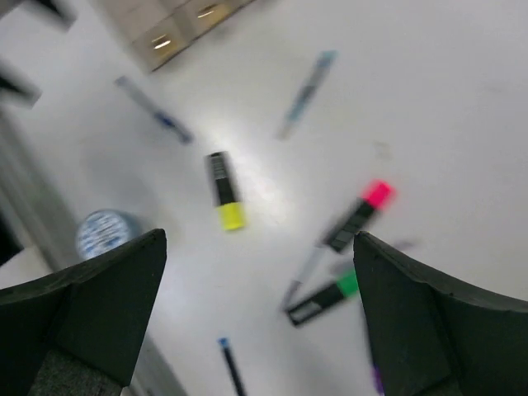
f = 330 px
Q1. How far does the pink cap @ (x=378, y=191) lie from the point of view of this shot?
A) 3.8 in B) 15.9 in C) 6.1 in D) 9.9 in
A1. B

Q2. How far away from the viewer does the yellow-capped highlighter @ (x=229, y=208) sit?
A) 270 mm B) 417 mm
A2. B

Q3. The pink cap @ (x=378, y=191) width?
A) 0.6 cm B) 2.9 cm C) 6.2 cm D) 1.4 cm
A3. B

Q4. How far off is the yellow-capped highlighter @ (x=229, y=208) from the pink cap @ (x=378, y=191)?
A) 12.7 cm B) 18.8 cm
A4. B

